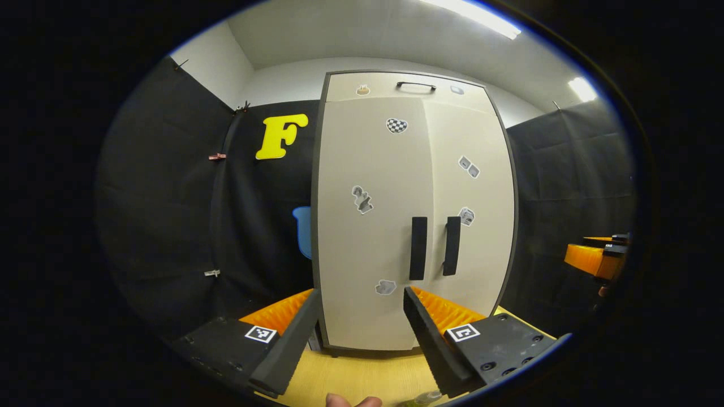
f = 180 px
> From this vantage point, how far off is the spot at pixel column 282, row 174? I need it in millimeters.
It's about 865 mm away.
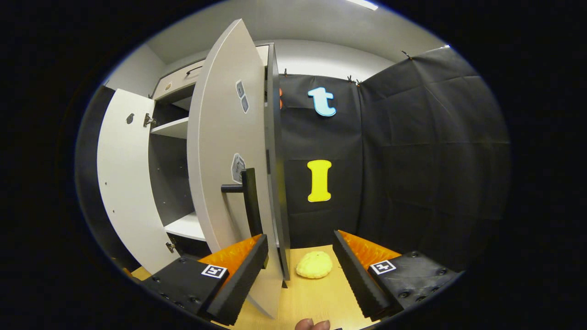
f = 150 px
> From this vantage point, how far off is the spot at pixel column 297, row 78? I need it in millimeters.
It's about 950 mm away.
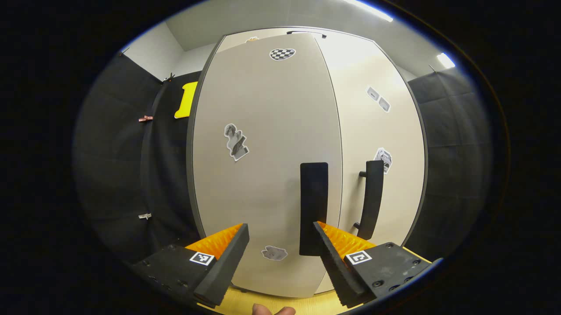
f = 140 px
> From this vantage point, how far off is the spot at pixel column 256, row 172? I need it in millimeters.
It's about 215 mm away.
